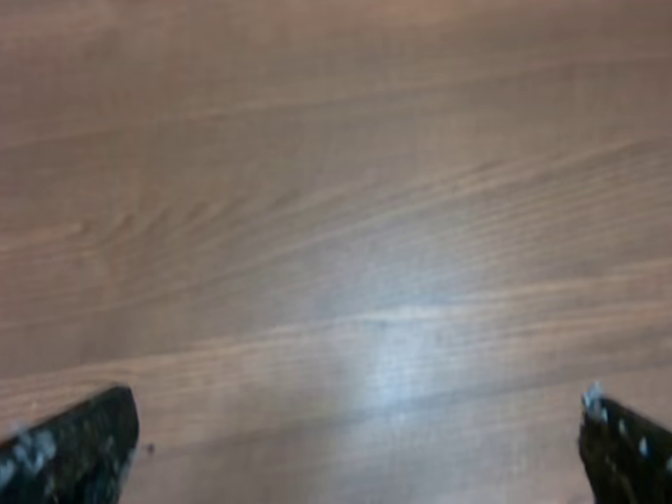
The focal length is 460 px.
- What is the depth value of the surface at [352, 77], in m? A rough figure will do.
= 0.45
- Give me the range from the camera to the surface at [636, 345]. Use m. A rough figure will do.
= 0.36
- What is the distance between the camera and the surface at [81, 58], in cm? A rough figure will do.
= 46
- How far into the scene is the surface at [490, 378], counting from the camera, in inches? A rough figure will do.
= 14
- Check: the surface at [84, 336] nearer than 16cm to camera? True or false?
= false
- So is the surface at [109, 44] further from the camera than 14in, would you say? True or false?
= true
